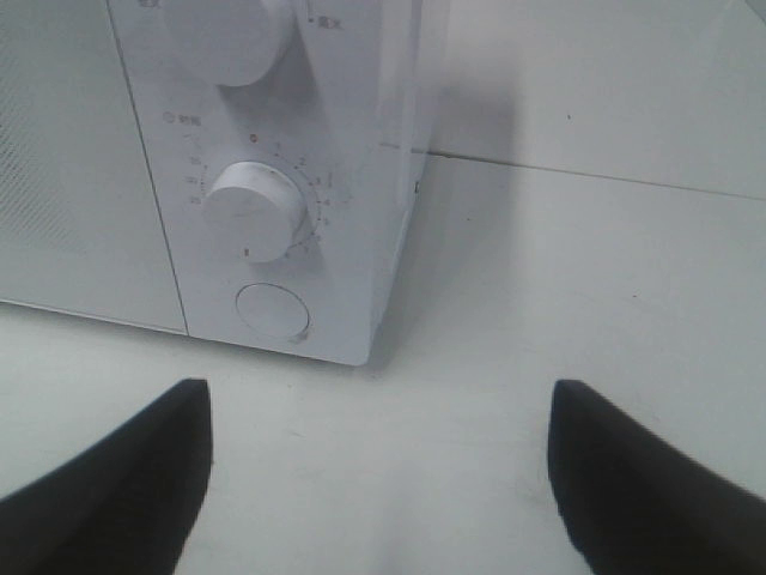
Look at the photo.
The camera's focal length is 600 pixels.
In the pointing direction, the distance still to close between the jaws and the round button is 15.6 centimetres.
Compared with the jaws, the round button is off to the left.
